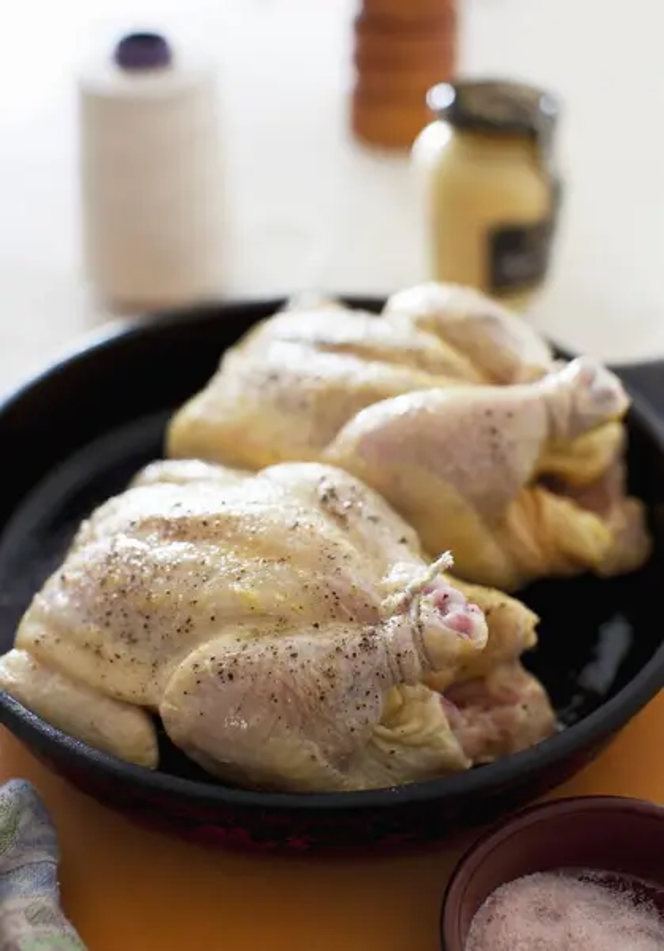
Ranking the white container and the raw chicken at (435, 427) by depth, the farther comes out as the white container.
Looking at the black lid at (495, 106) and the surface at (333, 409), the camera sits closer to the surface at (333, 409).
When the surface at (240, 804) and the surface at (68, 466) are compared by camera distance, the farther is the surface at (68, 466).
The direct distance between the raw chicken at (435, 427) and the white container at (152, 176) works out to 279 millimetres.
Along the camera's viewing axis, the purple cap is 936 millimetres out.
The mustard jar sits 927 millimetres from the camera.
